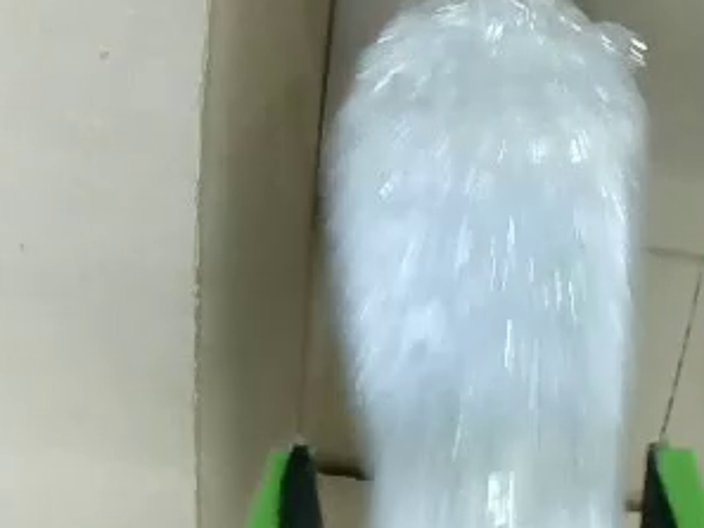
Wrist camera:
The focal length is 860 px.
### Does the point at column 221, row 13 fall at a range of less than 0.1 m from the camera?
no

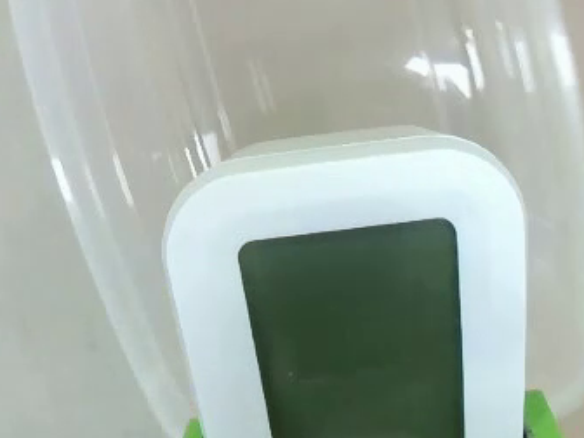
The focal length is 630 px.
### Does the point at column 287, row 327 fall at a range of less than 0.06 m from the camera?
no

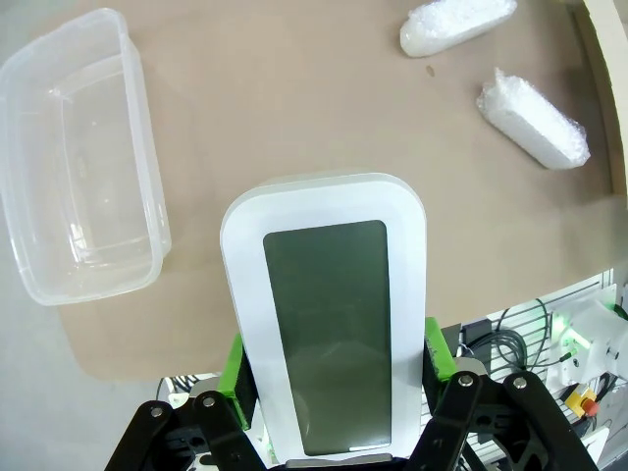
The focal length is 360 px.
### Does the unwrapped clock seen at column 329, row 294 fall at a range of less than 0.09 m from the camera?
no

